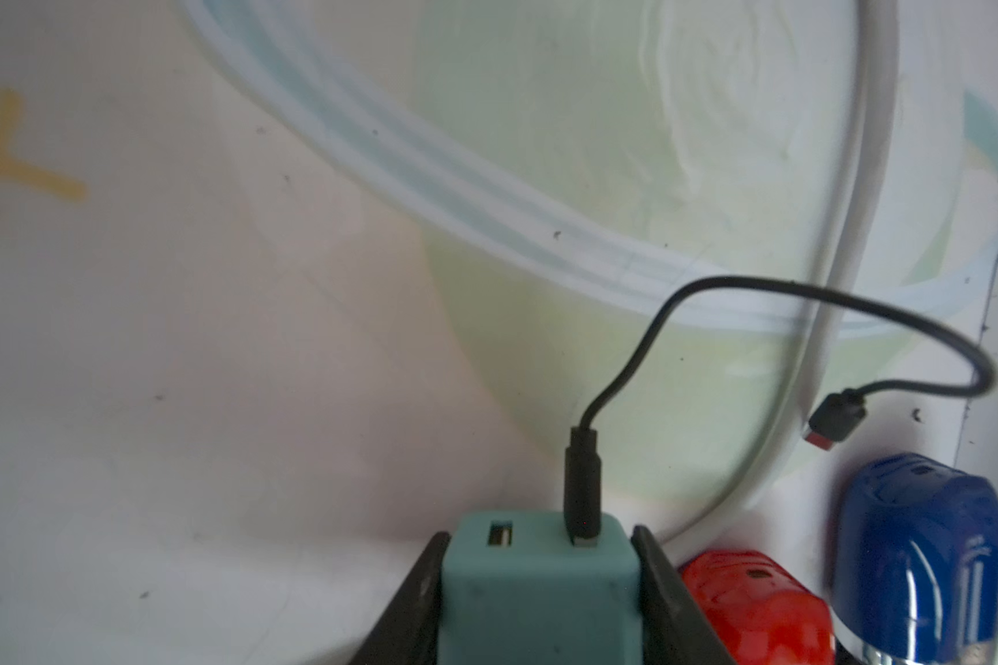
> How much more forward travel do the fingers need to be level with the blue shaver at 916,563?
About 1.9cm
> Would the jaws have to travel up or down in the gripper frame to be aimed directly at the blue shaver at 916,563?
Down
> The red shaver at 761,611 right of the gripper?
Yes
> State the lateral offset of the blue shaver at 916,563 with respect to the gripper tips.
12.2cm right
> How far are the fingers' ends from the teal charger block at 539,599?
About 2.3cm
